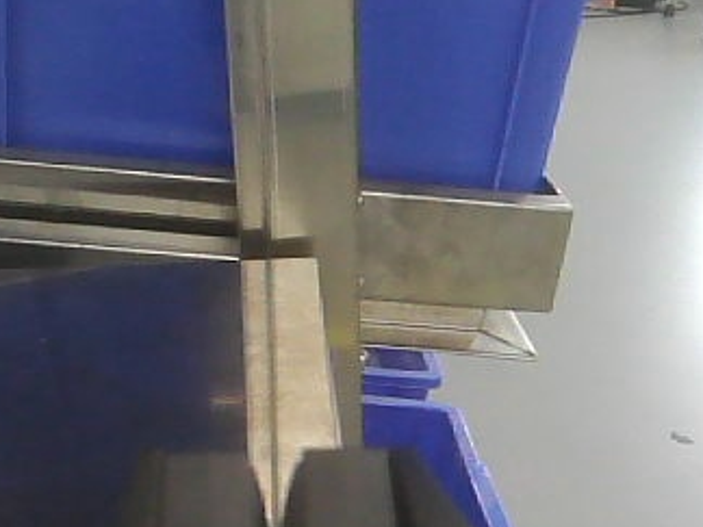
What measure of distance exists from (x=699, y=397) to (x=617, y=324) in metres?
0.259

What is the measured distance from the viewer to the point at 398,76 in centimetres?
60.2

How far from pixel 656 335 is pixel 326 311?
1.479 meters

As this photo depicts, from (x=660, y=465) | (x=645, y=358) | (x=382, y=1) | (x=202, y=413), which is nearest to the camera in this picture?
(x=202, y=413)

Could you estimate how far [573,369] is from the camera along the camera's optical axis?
6.039ft

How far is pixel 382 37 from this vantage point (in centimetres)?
59.1

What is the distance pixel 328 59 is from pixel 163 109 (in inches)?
4.85

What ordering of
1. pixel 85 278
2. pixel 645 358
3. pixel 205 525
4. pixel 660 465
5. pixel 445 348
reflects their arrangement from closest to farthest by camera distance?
pixel 205 525 → pixel 85 278 → pixel 445 348 → pixel 660 465 → pixel 645 358

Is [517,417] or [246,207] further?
[517,417]

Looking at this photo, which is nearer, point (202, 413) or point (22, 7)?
point (202, 413)

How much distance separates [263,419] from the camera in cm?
41.4

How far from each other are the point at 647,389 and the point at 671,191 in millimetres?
893

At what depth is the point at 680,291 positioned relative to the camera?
208.8cm

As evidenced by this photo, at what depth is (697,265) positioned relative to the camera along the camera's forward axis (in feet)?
7.198

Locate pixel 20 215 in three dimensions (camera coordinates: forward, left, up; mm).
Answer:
(583, 182, 26)

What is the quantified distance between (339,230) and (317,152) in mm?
44

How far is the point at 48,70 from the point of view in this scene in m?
0.583

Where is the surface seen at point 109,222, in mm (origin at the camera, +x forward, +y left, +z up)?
(589, 134, 23)

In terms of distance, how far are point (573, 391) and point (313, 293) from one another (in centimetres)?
133.1

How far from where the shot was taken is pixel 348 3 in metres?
0.508

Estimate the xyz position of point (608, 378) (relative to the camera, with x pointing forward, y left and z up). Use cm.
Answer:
(181.0, -41.8, -18.7)

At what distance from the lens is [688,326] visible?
6.444ft
